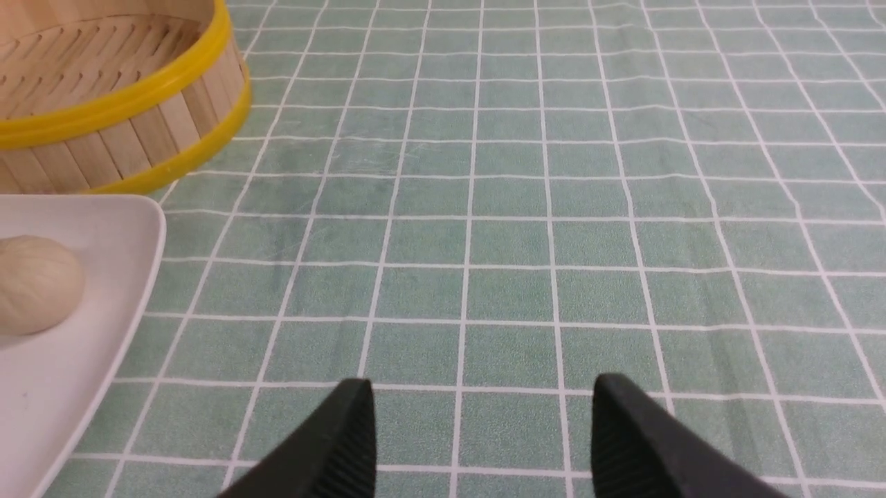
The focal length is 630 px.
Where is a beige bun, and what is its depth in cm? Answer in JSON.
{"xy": [35, 283], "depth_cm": 29.9}
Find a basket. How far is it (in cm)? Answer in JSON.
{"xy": [138, 104], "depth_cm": 36.6}
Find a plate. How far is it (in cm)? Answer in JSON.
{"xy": [104, 346], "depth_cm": 30.6}
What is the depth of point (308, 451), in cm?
8.7
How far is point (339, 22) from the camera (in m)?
0.55
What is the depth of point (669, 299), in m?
0.33
